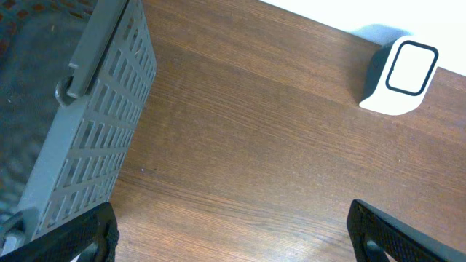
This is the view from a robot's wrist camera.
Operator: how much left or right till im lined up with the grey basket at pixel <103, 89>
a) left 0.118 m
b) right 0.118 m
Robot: a)
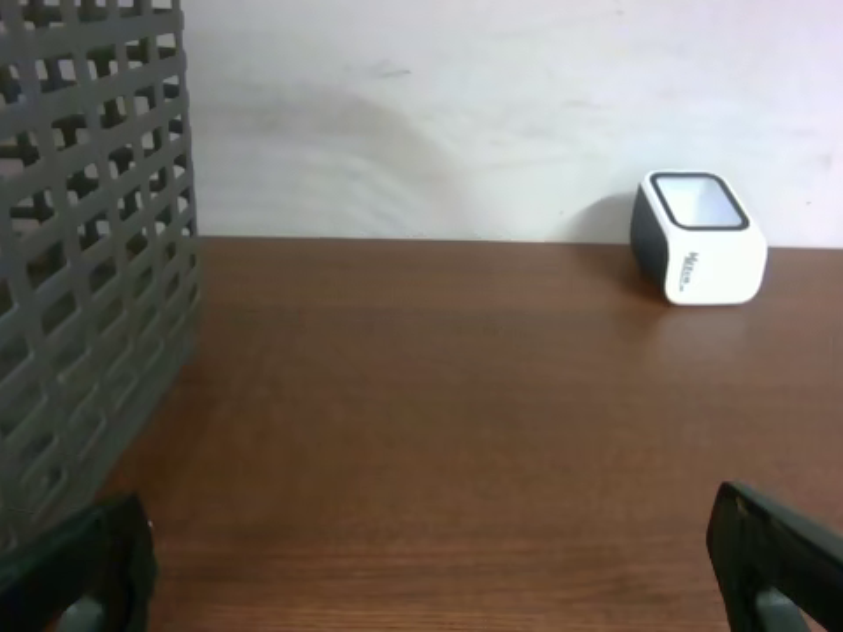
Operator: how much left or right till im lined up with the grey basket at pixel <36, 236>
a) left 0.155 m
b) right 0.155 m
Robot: a)
